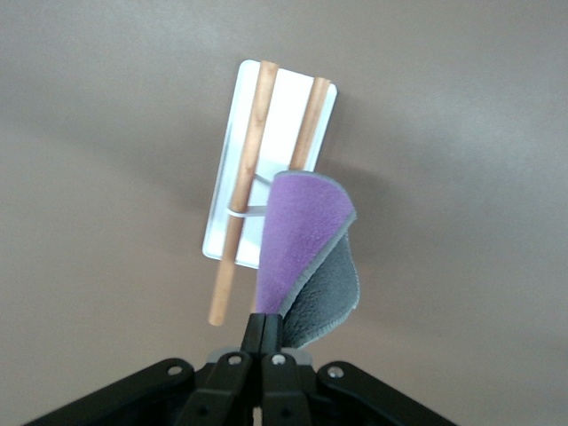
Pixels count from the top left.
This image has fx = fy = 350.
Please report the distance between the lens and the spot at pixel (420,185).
Around 41.8 centimeters.

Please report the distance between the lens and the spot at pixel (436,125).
Around 39.2 centimeters.

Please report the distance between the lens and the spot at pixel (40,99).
Around 37.8 centimeters.

